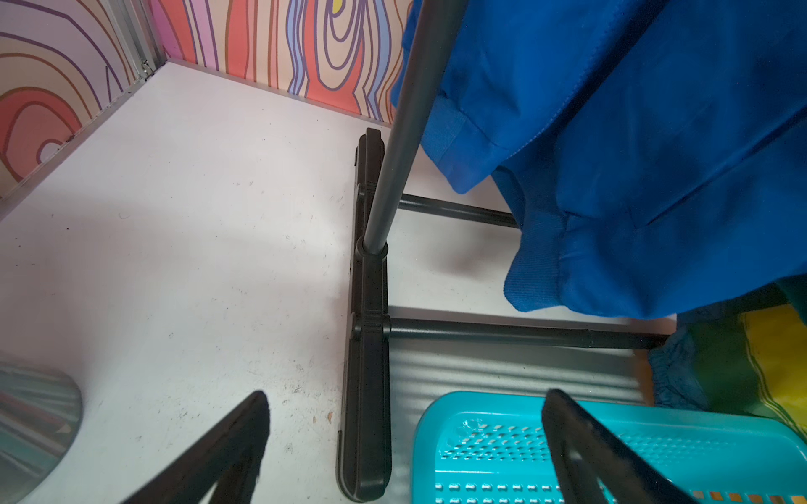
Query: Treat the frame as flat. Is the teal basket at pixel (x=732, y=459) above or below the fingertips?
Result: The teal basket at pixel (x=732, y=459) appears below the fingertips in the frame.
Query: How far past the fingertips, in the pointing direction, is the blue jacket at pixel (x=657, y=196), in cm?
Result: Along the gripper's pointing direction, the blue jacket at pixel (x=657, y=196) lies ahead of the fingertips by 7.7 cm.
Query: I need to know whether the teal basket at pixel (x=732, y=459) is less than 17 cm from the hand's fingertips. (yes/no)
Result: No
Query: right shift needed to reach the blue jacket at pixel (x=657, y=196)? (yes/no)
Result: Yes
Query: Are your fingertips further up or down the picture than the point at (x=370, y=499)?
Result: In the picture, the fingertips appear further up.
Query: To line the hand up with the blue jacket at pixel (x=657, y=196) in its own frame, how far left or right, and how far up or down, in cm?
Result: To center the blue jacket at pixel (x=657, y=196) on the tool axis, the gripper moves 12.8 cm right and 4.5 cm up.
